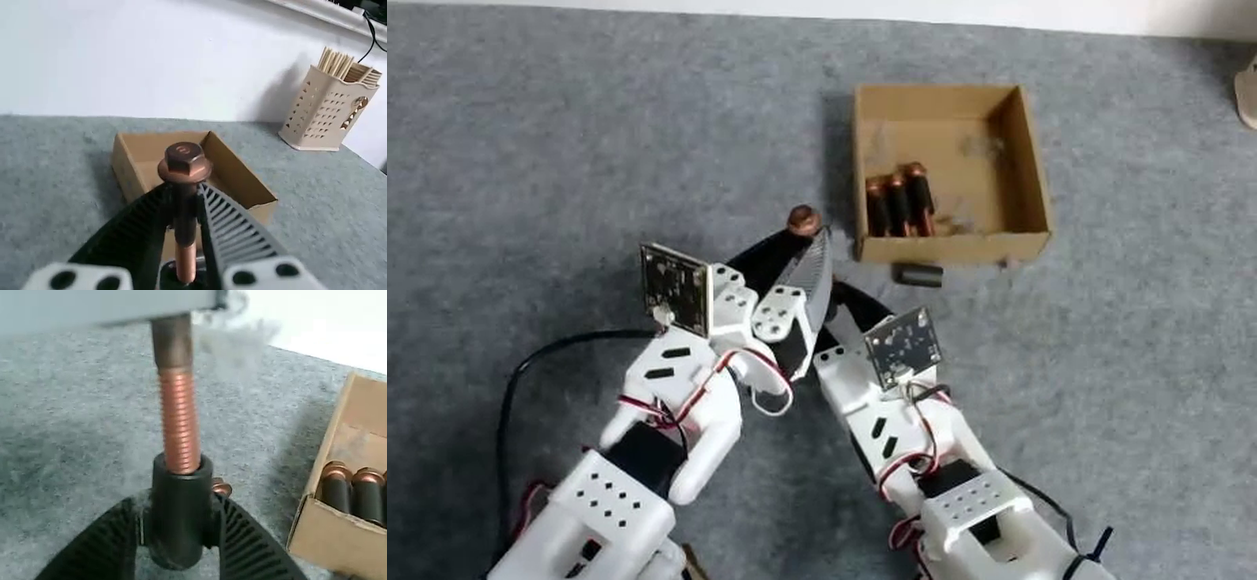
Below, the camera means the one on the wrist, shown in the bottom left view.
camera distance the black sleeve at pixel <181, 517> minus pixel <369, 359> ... -0.295 m
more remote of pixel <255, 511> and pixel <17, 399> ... pixel <17, 399>
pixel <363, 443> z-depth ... 0.292 m
